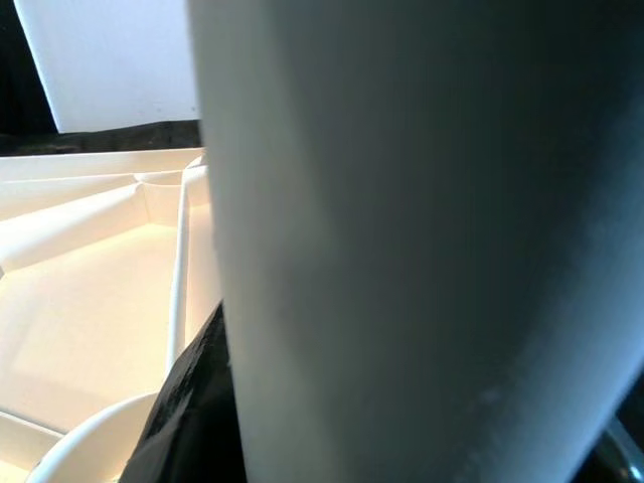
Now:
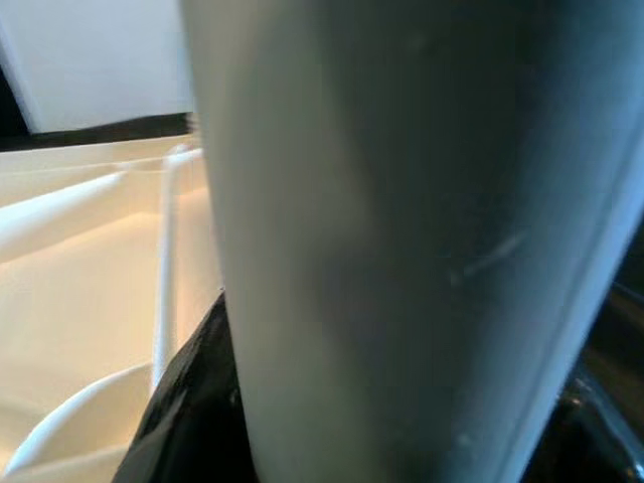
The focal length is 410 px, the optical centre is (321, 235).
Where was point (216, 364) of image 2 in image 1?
on the gripper
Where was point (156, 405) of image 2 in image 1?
on the gripper
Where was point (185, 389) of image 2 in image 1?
on the gripper
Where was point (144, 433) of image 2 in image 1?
on the gripper
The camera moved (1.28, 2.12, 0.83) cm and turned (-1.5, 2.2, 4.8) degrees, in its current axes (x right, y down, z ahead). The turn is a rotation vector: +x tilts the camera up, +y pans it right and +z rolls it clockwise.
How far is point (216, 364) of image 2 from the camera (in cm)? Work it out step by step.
In image 1: it moves with the camera, so can't triangulate
Depth by eye ≈ 6.2 cm
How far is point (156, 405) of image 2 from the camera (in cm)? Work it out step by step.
In image 1: it moves with the camera, so can't triangulate
Depth by eye ≈ 5.8 cm
